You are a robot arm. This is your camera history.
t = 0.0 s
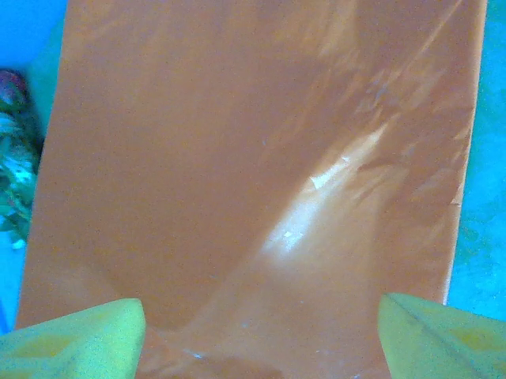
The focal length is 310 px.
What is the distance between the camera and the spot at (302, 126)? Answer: 23.6 cm or so.
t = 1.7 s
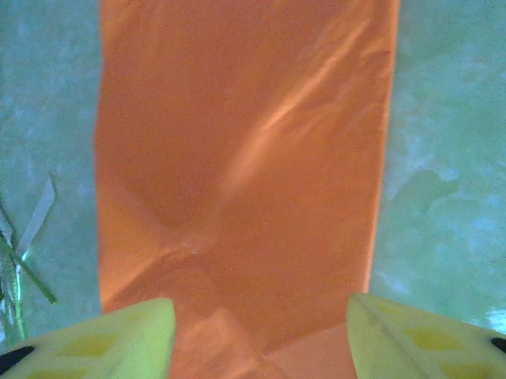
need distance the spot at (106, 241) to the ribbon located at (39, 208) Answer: Looks like 12.2 cm.
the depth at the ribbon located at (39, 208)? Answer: About 39.9 cm.
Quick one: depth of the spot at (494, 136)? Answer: It's about 20.9 cm away.
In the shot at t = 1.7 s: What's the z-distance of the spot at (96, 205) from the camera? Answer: 35.9 cm.
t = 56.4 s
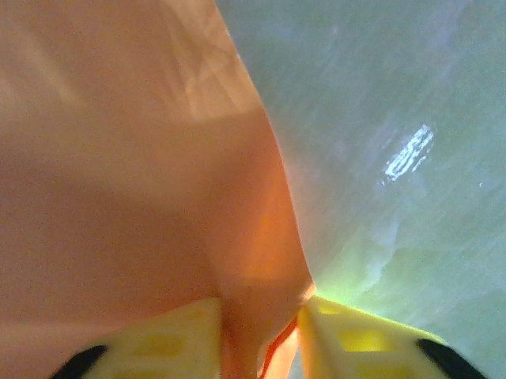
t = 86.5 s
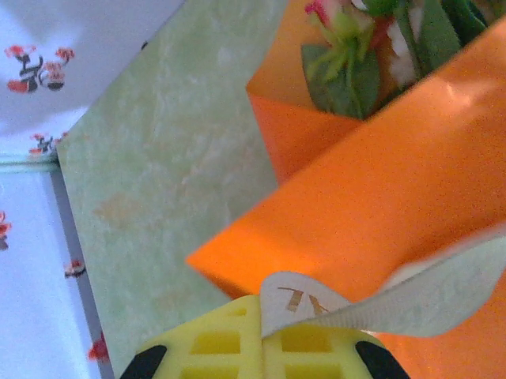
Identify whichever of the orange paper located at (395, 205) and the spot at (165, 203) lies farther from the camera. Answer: That's the spot at (165, 203).
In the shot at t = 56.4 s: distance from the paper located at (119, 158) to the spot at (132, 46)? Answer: ~2.6 cm
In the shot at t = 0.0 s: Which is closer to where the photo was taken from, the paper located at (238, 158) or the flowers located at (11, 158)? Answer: The paper.
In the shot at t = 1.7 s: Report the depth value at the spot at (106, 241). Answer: Approximately 35.7 cm.
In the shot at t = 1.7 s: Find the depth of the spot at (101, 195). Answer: About 35.4 cm.
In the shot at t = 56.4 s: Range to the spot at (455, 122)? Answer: That's 7.1 cm.
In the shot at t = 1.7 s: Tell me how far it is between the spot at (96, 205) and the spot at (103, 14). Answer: Approximately 21.3 cm.
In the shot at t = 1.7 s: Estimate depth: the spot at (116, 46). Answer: Roughly 32.6 cm.
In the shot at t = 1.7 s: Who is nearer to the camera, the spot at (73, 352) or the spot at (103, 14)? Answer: The spot at (73, 352) is closer.
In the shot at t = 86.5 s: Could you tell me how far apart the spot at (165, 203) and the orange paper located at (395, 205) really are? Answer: roughly 30.0 cm
